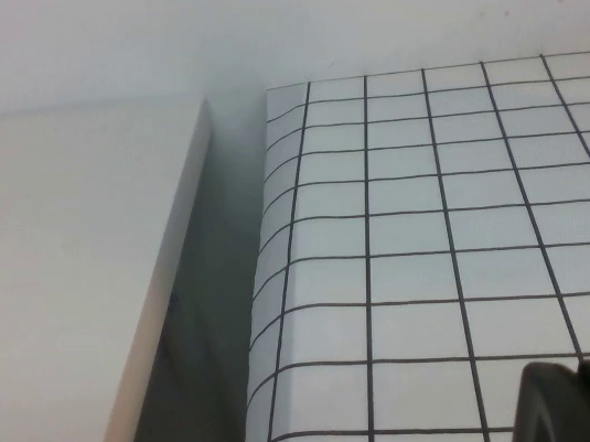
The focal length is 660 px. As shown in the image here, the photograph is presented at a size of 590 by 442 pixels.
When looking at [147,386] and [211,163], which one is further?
[211,163]

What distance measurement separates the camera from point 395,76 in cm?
62.6

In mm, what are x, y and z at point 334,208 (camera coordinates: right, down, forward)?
(29, -9, 477)

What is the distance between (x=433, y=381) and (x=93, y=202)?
1.054 feet

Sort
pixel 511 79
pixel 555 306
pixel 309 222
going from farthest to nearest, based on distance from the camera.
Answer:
pixel 511 79, pixel 309 222, pixel 555 306

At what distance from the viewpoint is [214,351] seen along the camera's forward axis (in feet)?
2.731

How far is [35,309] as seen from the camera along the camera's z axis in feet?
1.445

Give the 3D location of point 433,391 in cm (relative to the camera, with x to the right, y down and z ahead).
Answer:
(7.2, 8.8, 33.8)

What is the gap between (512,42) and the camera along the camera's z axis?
60.8cm

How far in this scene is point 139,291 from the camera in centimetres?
44.2

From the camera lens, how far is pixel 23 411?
37.0 cm

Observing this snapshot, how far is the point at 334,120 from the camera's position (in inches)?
22.83

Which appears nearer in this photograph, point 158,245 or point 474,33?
point 158,245

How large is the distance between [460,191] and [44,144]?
38.8 centimetres

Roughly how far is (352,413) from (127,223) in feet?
0.831

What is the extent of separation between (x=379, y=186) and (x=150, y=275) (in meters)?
0.178

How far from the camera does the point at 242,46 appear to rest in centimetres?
62.3
